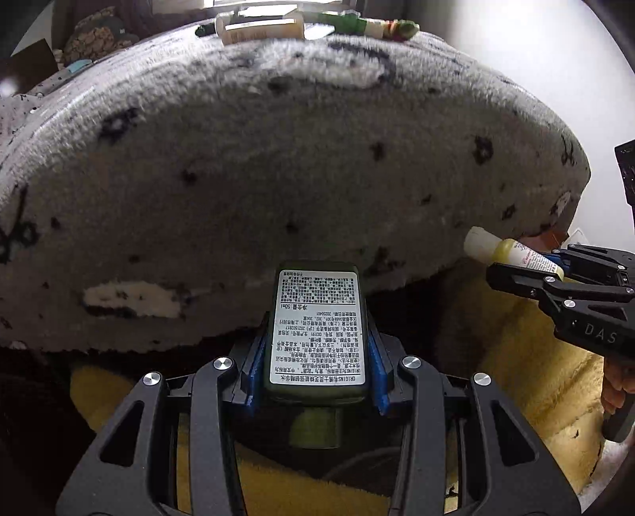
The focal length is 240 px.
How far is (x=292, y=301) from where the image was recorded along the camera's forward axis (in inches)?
3.83

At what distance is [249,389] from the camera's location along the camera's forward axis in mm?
68

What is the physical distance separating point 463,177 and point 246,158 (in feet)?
0.49

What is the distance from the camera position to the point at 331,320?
9.3cm

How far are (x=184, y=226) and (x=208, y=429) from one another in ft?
0.33

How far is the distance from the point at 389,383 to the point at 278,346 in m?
0.04

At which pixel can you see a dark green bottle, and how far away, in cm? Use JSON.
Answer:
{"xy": [316, 333], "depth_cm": 8.9}

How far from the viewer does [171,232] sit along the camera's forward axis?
114mm

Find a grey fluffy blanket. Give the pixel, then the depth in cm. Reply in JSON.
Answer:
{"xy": [277, 158], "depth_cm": 11.1}

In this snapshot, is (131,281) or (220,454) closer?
(220,454)

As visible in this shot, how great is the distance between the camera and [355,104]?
11.2 centimetres

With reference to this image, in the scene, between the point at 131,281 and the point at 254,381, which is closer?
the point at 254,381

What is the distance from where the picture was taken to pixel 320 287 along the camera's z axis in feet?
0.34

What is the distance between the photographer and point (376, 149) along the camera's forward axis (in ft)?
0.40

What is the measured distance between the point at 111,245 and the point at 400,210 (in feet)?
0.60

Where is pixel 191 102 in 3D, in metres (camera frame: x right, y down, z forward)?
(-0.063, -0.076, 0.092)

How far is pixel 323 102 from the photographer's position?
0.354 feet

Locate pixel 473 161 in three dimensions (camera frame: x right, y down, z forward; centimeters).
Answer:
(11.6, -7.0, 14.6)

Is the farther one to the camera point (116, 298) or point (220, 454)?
point (116, 298)
